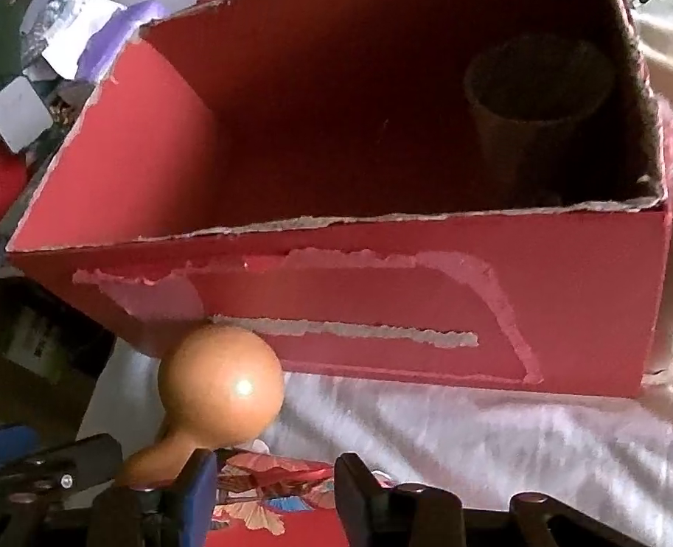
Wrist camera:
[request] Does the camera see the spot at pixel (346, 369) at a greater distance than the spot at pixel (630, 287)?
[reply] Yes.
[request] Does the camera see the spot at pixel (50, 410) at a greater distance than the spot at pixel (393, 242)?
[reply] Yes.
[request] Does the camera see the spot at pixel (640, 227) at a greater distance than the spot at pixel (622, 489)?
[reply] No.
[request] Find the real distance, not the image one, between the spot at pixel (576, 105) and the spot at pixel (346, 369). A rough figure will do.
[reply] 19 cm.
